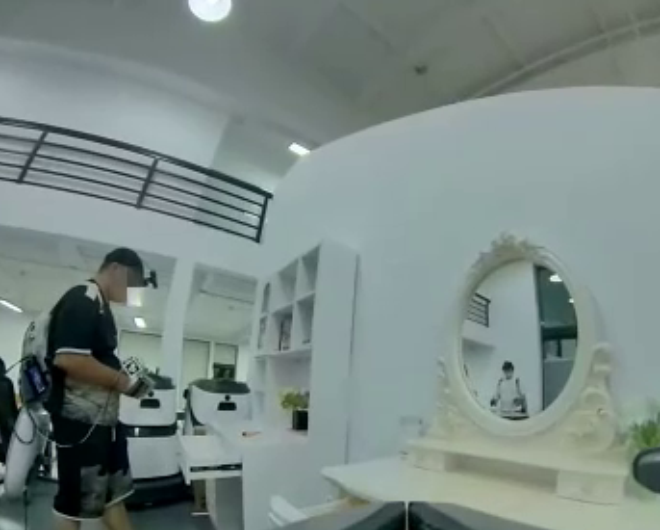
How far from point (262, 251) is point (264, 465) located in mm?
3167

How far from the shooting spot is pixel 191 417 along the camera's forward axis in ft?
7.673

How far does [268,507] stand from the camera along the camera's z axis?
1.087 meters

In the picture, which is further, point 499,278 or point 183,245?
point 183,245

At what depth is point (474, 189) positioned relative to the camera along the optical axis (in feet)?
4.073

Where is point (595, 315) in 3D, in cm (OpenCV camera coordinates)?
(75.8, 9.4, 61.6)

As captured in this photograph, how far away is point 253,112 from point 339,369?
463.5 centimetres

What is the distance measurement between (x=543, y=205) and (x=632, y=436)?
33.04 inches

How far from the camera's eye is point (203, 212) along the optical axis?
399.4 cm

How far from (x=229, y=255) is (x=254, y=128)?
8.129 ft

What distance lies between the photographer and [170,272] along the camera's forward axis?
12.224ft

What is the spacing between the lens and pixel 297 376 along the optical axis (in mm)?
1811

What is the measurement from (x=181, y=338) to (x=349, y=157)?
2.572 m

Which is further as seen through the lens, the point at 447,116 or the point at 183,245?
the point at 183,245

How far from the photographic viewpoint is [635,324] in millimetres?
517

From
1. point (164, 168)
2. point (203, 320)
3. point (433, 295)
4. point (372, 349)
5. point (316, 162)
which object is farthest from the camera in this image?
point (203, 320)

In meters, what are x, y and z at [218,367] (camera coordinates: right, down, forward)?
(-1.881, 1.561, 4.559)

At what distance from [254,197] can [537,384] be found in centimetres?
449.9

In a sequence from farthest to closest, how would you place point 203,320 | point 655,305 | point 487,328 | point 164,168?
point 203,320, point 164,168, point 487,328, point 655,305

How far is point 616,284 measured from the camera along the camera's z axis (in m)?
0.606

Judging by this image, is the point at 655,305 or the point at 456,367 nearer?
the point at 655,305

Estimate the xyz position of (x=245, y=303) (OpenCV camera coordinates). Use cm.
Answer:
(-147.2, 61.9, 509.9)

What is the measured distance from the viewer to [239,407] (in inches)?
95.54
